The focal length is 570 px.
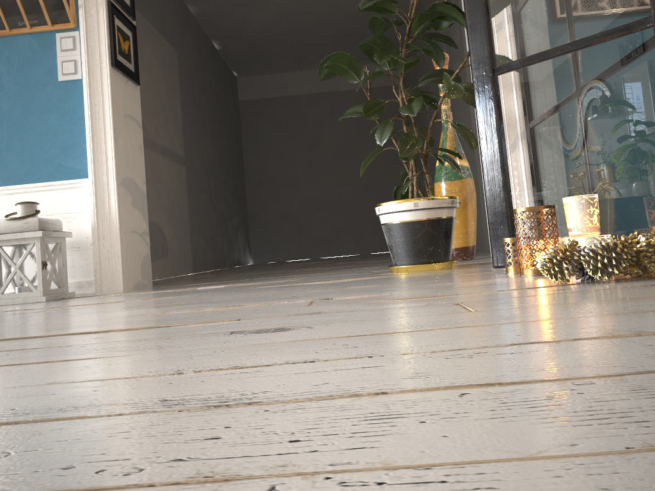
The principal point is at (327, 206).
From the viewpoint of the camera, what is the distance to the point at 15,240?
2590mm

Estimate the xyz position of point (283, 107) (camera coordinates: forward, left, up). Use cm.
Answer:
(904, 70, 159)

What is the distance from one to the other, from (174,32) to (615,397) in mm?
5960

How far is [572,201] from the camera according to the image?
136 cm

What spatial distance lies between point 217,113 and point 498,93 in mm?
5994

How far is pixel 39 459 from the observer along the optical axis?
38 centimetres

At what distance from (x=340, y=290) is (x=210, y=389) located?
113cm

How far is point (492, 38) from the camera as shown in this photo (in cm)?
188

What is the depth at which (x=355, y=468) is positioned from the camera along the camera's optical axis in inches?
12.4

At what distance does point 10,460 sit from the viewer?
380 millimetres

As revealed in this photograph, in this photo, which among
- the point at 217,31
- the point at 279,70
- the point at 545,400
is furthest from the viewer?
the point at 279,70

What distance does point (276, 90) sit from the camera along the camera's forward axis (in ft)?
29.7

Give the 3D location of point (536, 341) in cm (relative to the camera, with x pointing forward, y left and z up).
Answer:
(62, -23, -15)

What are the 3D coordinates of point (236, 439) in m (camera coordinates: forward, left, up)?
(0.38, 0.06, -0.16)

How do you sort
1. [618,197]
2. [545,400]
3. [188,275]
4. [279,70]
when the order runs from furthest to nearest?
[279,70], [188,275], [618,197], [545,400]

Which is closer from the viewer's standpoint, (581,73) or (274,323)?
(274,323)

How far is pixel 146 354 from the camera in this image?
2.58 ft

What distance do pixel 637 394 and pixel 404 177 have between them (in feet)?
7.42

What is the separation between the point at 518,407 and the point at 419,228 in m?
1.89

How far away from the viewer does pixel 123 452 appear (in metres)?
0.37

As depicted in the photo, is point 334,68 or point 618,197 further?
point 334,68

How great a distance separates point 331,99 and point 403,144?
22.6ft

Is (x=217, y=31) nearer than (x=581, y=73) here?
No
